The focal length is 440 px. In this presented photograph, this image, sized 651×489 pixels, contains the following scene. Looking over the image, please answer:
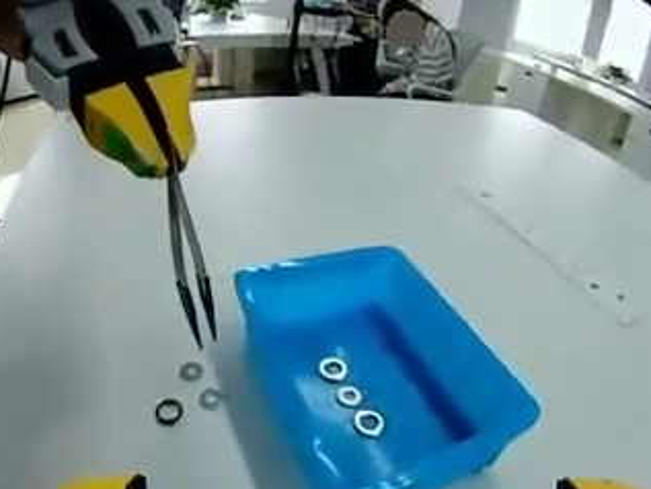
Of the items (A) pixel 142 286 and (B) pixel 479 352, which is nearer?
(B) pixel 479 352

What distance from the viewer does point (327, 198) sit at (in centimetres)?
49.4

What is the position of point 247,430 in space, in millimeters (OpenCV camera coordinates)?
(-47, 107, 235)

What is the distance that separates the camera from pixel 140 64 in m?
0.178

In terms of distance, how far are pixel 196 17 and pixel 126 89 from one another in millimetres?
3253

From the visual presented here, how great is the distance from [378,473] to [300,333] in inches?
4.66

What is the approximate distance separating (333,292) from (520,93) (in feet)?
10.664

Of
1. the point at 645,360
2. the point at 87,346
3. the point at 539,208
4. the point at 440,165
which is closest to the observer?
the point at 87,346

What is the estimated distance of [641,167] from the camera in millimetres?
2035

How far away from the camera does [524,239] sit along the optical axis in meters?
0.464

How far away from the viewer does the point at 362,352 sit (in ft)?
0.964

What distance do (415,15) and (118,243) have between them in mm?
2231

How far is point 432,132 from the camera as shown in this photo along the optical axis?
0.773 m

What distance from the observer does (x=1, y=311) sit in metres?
0.287

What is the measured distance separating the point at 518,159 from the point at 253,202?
0.506m

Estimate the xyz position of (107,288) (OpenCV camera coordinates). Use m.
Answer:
(-0.181, 0.033, 0.327)

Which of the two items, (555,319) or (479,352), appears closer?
(479,352)

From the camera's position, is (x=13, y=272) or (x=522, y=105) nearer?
(x=13, y=272)

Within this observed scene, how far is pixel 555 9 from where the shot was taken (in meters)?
4.174

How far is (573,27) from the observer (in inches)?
172.22

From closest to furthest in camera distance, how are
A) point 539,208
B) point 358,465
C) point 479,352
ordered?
1. point 358,465
2. point 479,352
3. point 539,208

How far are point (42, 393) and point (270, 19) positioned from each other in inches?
131.33

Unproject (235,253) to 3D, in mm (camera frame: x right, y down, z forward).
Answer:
(-81, 7, 383)
